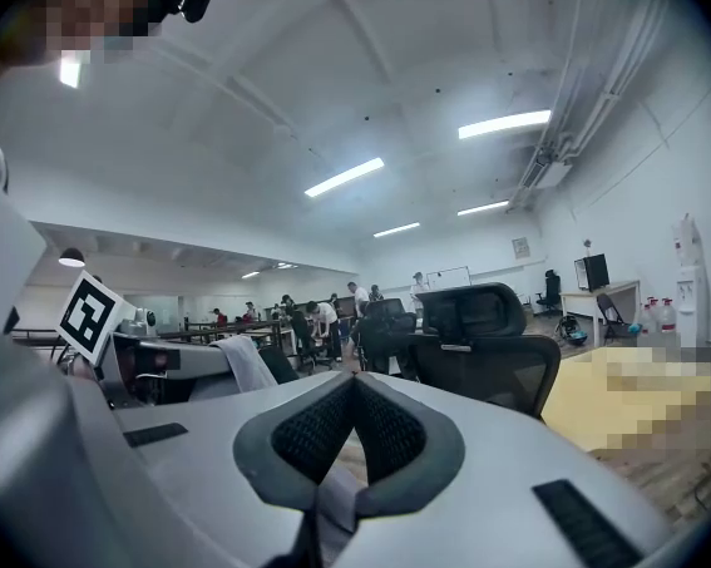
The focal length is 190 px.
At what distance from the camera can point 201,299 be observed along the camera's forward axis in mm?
4371

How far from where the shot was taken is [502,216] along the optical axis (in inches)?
170.79

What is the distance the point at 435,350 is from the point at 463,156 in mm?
3933

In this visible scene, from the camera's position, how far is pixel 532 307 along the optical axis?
3977 mm

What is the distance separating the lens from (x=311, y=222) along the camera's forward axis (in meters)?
4.629

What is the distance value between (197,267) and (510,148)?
7.925 metres

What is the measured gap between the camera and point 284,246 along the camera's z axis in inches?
155.91

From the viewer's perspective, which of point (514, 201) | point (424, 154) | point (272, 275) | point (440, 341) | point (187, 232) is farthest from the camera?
point (272, 275)

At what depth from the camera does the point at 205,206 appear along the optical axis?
2.518 meters

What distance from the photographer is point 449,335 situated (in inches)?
22.21

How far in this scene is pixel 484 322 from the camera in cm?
49.2

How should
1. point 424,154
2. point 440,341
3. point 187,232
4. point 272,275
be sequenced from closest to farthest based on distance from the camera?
1. point 440,341
2. point 187,232
3. point 424,154
4. point 272,275

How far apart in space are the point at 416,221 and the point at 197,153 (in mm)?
5356

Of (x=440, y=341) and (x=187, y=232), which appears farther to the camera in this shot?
(x=187, y=232)

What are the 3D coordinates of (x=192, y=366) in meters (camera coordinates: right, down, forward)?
(-0.148, 0.076, 0.134)

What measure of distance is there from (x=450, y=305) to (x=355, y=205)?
14.563 ft

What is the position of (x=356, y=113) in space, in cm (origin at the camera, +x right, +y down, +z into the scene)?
(1.9, -249.8, 222.0)

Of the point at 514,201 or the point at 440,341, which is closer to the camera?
the point at 440,341

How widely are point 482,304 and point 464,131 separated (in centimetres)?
237.1

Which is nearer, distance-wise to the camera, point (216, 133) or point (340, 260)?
point (216, 133)

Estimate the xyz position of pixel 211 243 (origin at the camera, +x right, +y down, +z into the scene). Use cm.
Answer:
(-236.9, -65.4, 264.8)

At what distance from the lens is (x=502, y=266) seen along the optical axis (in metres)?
4.424

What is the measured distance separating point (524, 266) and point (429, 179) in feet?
11.513
